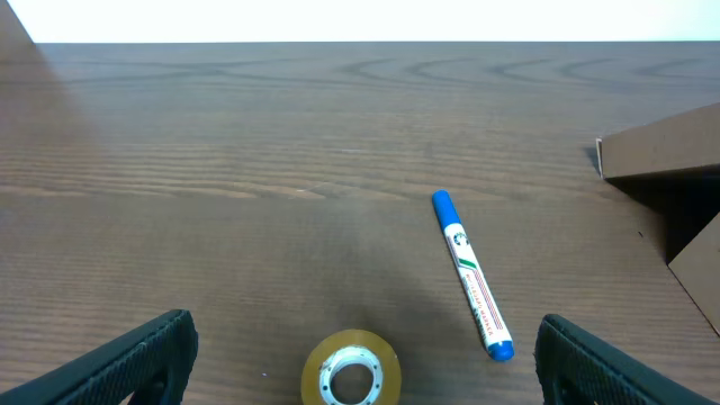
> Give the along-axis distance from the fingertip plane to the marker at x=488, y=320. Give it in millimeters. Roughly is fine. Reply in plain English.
103 mm in the pointing direction.
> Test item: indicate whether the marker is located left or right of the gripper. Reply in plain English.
From what I can see, right.
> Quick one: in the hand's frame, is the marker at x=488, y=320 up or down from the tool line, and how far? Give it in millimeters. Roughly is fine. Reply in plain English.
Move 95 mm down.
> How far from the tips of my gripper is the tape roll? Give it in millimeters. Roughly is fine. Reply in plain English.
About 131 mm straight-line.
